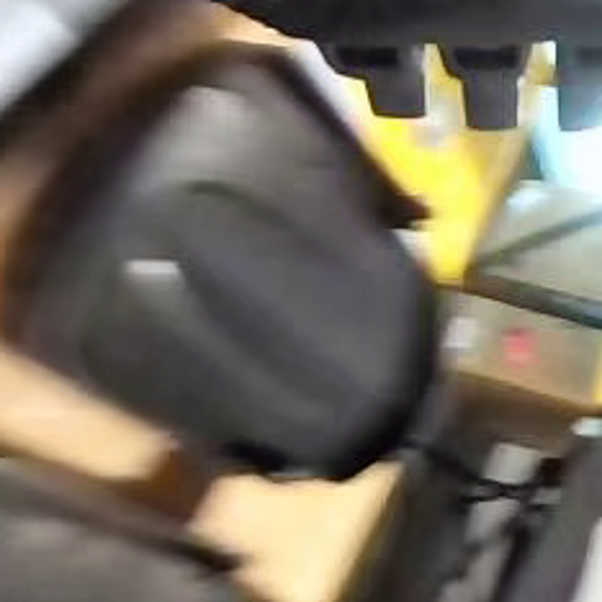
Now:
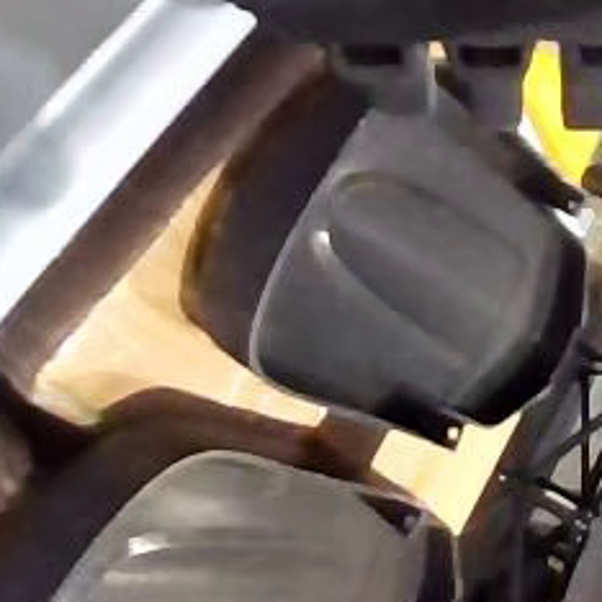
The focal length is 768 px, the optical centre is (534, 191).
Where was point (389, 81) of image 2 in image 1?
on the gripper
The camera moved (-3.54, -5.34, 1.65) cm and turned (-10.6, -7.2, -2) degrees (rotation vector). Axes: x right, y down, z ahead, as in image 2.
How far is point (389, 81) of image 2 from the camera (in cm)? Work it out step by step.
Match in image 1: it moves with the camera, so can't triangulate
Estimated depth ≈ 11.3 cm
